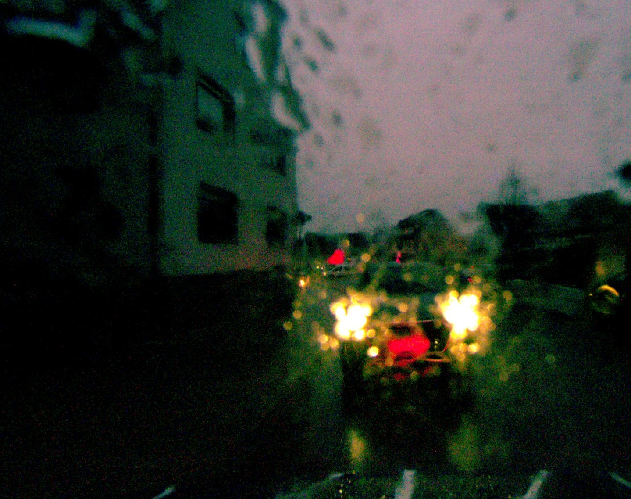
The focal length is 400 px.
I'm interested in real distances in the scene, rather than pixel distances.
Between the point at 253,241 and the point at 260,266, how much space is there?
2.91 ft

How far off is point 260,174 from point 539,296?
45.5ft

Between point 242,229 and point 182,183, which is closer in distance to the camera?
point 182,183

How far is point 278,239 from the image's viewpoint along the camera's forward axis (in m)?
16.1

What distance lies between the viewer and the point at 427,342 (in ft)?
16.0

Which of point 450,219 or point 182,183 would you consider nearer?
point 182,183

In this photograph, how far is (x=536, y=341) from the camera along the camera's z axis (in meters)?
7.74

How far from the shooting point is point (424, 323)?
494 centimetres

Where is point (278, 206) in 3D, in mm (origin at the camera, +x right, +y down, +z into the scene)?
(-1221, -1518, 15324)

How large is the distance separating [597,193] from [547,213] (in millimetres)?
7881

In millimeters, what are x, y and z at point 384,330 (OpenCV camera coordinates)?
(866, 1017, 4937)

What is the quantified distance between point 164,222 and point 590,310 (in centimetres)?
1144

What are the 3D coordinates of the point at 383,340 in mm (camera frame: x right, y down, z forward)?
(886, 1183, 5077)

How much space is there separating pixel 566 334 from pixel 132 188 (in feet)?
33.8

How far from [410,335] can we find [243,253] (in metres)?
8.41

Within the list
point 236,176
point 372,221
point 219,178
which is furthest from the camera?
point 372,221

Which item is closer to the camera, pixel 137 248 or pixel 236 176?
pixel 137 248

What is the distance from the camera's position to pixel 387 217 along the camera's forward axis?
46794 mm

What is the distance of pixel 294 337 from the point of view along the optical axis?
9.76 m

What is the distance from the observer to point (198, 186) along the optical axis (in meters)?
10.6

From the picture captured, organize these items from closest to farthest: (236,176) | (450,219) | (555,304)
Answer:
(236,176), (555,304), (450,219)

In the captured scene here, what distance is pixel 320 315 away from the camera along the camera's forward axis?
13737 mm

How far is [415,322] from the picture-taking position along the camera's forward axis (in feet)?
16.1
